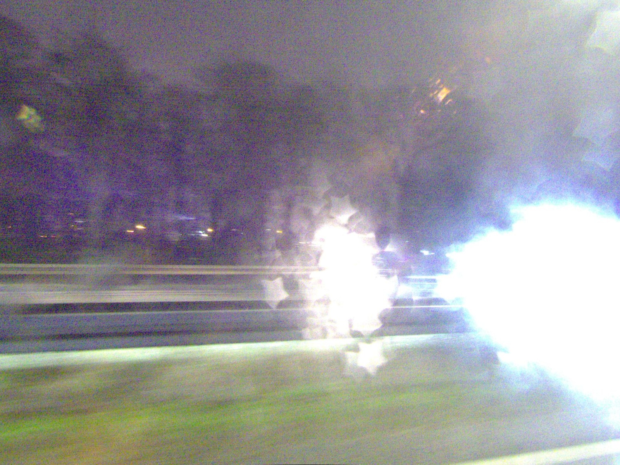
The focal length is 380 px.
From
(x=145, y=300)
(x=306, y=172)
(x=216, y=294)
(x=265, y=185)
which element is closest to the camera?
(x=145, y=300)

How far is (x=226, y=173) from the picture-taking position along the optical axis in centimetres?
1889

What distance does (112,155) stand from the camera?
18167 mm

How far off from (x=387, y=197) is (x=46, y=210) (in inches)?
945

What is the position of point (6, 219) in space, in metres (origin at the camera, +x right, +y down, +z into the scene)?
(-19.98, -0.80, 25.18)

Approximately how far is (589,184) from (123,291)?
154ft

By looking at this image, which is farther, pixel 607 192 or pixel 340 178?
pixel 607 192

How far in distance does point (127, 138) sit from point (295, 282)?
11.4 meters

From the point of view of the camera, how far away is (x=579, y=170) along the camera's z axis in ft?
138

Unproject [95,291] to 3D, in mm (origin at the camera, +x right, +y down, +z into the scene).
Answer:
(-6115, 1626, 10912)

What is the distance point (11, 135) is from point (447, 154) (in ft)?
103

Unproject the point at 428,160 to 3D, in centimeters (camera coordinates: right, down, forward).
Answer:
(1051, -613, 3374)

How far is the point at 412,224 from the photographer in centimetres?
3598

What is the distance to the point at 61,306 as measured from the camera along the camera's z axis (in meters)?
8.26

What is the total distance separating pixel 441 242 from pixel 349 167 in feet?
68.5

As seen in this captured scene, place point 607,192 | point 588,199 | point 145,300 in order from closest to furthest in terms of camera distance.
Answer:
1. point 145,300
2. point 607,192
3. point 588,199

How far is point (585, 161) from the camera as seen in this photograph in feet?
136

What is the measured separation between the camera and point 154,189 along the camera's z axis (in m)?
21.4

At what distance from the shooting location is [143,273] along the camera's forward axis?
50.5 ft

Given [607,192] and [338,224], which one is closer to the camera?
[338,224]

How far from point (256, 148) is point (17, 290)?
11.3 meters

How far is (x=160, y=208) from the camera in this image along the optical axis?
73.0 feet

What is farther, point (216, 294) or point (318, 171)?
point (318, 171)
